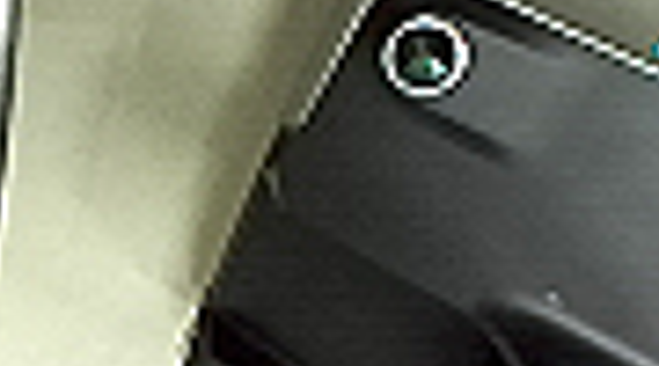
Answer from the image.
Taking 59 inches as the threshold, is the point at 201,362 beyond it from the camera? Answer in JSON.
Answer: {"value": false}
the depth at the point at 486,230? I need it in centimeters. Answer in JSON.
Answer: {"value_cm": 48.5}
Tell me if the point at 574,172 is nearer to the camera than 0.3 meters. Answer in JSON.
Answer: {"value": false}
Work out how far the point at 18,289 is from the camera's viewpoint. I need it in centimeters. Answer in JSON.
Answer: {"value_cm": 103.0}
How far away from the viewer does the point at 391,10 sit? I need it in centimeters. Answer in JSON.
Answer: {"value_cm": 43.2}
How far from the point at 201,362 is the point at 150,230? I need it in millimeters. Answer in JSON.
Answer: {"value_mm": 317}
